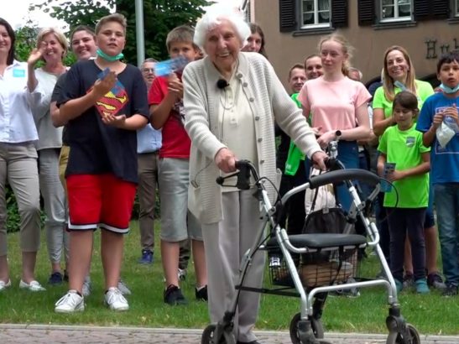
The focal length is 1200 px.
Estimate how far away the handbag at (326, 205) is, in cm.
734.4
